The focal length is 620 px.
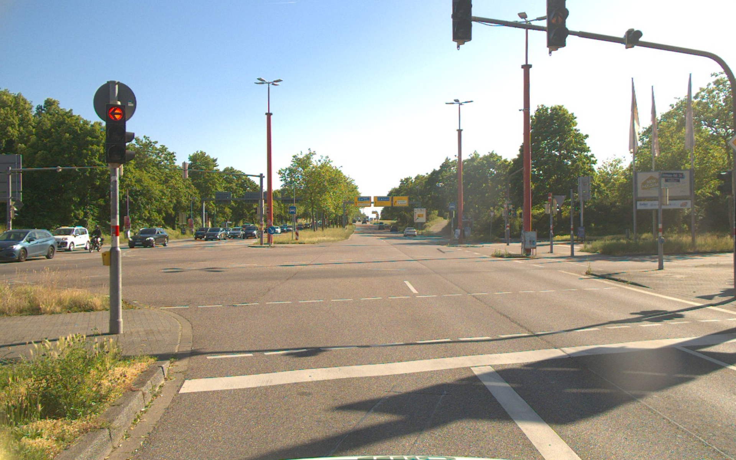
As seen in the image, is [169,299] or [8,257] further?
[8,257]

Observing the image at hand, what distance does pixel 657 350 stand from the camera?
7.85 m

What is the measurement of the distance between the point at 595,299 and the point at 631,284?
4177 mm

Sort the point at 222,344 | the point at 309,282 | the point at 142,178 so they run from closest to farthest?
the point at 222,344 → the point at 309,282 → the point at 142,178

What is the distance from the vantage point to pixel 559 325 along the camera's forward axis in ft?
32.6

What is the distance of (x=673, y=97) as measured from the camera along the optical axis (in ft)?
138

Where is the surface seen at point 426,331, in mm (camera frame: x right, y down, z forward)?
(776, 1493, 9190)

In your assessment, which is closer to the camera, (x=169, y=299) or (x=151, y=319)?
(x=151, y=319)

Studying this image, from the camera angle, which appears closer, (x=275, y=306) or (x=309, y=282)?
(x=275, y=306)

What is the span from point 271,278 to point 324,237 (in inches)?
1601

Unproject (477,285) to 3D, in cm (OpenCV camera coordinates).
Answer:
(279, 151, 1674)

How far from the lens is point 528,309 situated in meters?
11.9

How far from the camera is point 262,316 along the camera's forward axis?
10.8m

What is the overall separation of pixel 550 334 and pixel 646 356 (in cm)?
177

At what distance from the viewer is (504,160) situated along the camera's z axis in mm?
74968

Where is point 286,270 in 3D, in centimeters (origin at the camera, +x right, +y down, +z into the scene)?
(-299, 146, 2126)

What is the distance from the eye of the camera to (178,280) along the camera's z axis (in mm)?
17386

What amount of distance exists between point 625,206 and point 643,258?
4477cm

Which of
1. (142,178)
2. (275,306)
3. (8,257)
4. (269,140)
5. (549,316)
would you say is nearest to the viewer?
(549,316)

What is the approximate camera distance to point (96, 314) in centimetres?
1101

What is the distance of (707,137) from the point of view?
39.3 metres

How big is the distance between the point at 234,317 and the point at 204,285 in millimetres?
5476

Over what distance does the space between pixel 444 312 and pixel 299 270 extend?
1058cm
